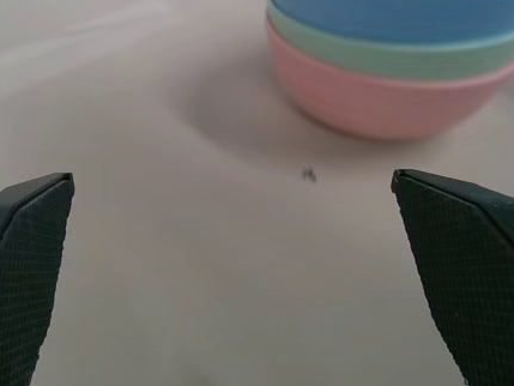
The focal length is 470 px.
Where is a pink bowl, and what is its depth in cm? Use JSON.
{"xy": [370, 107], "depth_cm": 22.6}
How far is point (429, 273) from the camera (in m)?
0.089
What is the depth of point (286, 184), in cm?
22.9
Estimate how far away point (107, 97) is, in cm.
29.6
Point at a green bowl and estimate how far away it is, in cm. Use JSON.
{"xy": [482, 56], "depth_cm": 20.6}
